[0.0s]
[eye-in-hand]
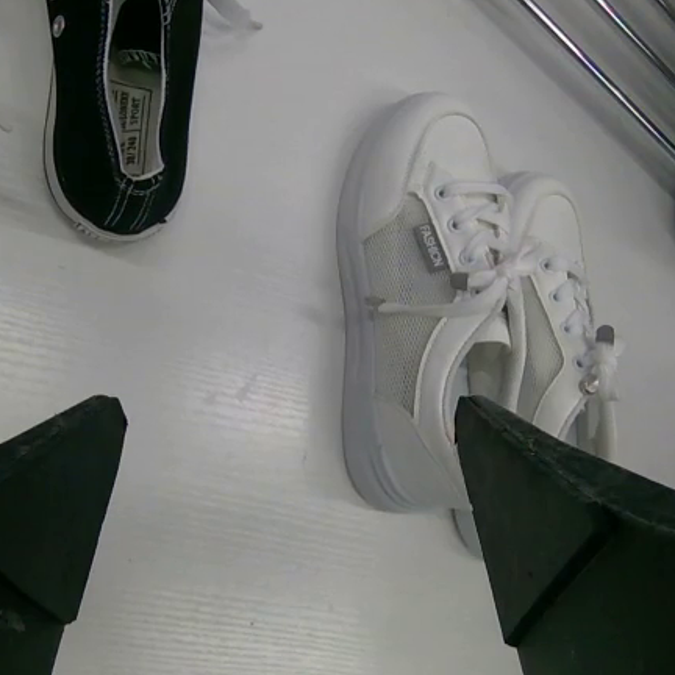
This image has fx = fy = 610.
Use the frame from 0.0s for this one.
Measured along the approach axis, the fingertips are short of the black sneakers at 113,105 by 145 mm.
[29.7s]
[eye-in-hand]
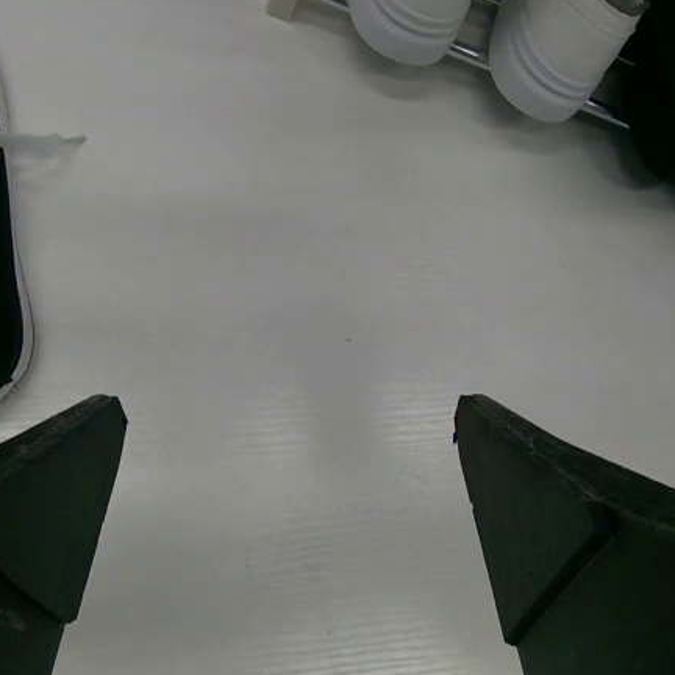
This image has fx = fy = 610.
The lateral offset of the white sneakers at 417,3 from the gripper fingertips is 66 mm to the right.
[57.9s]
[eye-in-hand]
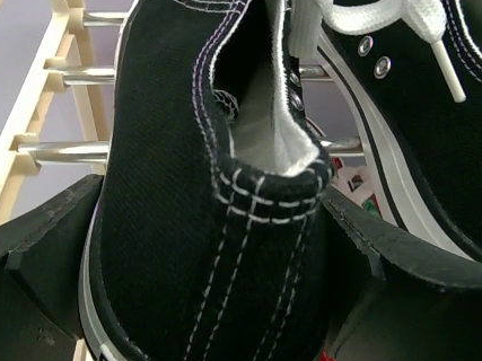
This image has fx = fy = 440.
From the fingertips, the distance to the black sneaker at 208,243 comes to 63 mm.
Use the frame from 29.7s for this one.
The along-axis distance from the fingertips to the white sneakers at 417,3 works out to 281 mm.
